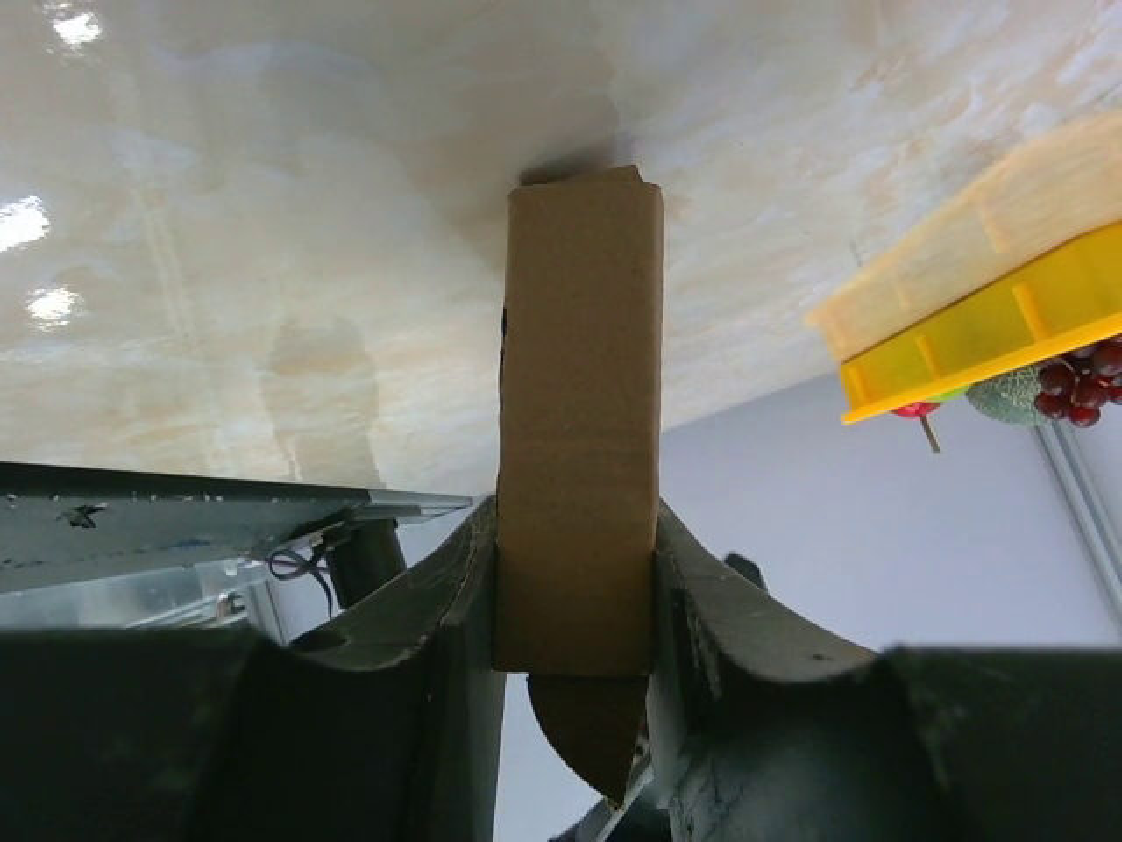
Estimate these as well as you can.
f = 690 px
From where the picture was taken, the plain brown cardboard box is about 0.116 m away.
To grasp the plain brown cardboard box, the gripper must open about 0.027 m.
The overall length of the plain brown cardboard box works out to 0.086 m.
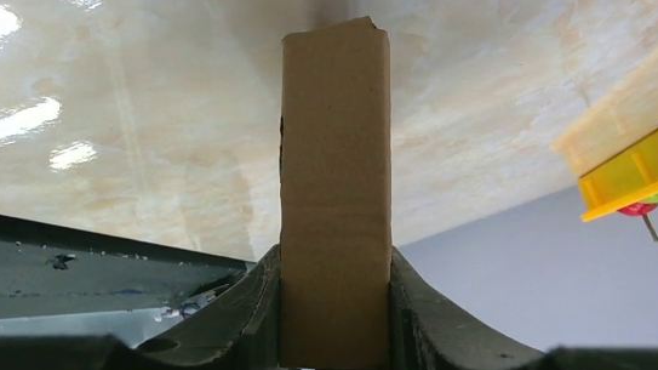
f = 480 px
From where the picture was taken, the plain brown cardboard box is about 0.114 m away.
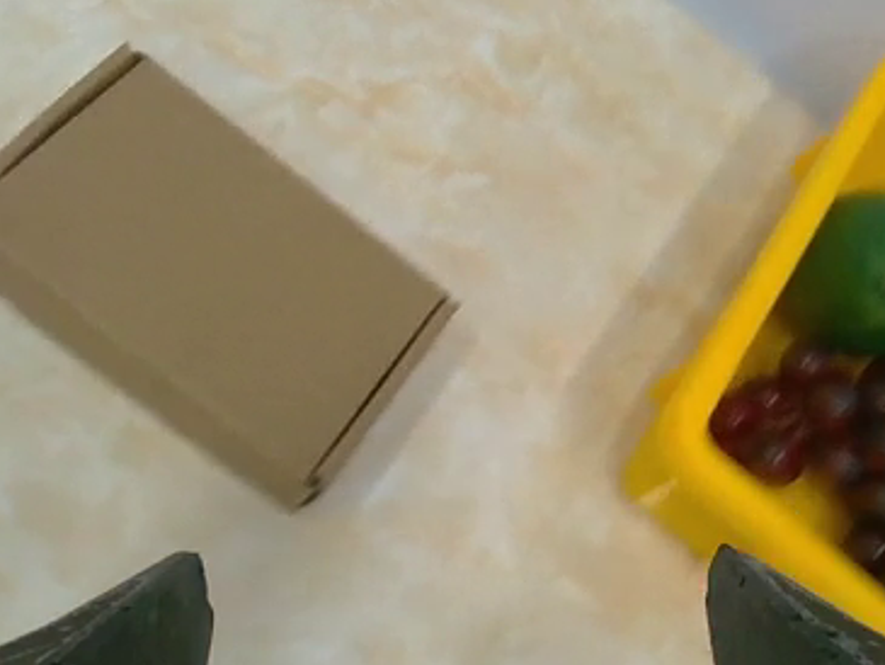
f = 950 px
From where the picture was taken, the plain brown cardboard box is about 0.277 m away.
